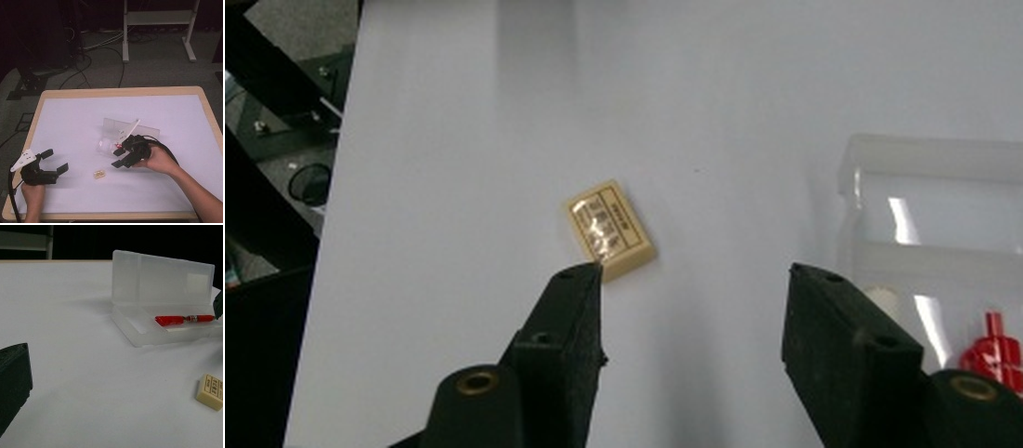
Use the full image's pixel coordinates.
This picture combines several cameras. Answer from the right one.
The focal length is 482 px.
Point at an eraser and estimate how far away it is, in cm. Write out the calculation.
Location: (610, 230)
Edge pixels: (590, 191), (629, 270)
Apparent span = √((629 - 590)² + (270 - 191)²) = 88 px
True span ≈ 3.4 cm
Distance = focal length × true span / apparent span = 482 × 3.4 / 88 = 18.6 cm
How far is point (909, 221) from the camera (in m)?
0.175
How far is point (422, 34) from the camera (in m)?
0.250
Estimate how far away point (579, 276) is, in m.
0.095
